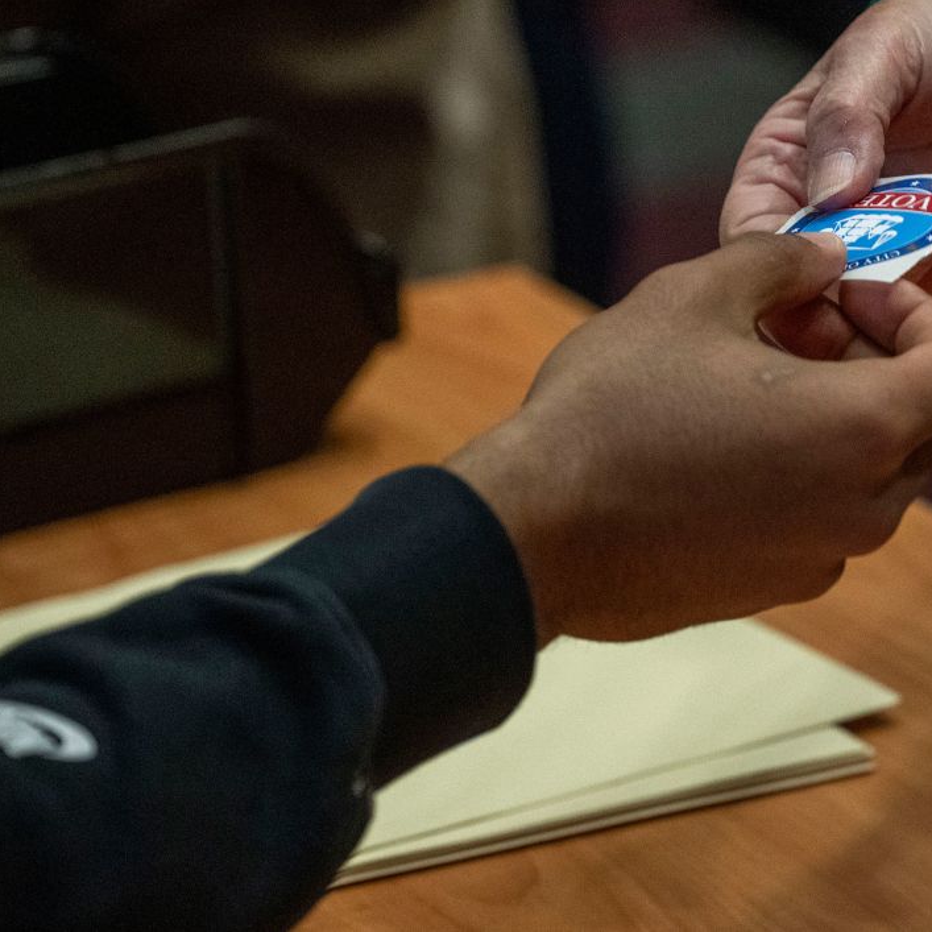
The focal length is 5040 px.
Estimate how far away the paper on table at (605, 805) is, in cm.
138.7
